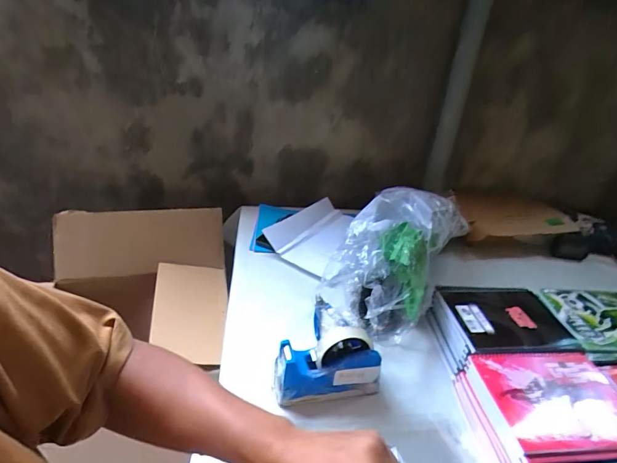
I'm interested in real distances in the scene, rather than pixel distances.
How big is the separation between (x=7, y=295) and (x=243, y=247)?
677 millimetres

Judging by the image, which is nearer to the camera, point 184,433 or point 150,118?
point 184,433

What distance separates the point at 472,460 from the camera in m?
0.52

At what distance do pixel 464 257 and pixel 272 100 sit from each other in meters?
0.67

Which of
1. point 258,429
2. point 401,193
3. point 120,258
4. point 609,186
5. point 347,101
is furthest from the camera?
point 609,186

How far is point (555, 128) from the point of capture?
1.21 meters

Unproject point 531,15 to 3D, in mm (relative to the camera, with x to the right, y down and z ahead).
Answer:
(585, -569, 988)

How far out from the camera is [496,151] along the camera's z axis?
1202 mm

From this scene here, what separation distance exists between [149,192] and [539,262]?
1104mm

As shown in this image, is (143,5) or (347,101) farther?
(347,101)

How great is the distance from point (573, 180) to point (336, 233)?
92.5cm

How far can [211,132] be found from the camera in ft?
3.48

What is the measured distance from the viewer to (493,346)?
23.96 inches

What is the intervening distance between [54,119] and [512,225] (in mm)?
1277

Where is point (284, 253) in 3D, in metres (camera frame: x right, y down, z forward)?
(-0.056, 0.052, 0.894)

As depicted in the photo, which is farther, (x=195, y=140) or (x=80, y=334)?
(x=195, y=140)

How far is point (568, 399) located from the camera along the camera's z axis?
0.54 m

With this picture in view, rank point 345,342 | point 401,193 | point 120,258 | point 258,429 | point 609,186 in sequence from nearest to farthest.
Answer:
point 258,429 → point 345,342 → point 401,193 → point 120,258 → point 609,186

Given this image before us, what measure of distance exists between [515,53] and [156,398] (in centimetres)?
120.6

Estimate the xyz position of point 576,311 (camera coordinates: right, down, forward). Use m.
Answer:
(0.496, 0.149, 0.697)

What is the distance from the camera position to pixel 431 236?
0.81m

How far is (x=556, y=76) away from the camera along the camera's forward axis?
110.1 centimetres

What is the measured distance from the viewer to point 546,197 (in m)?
1.37
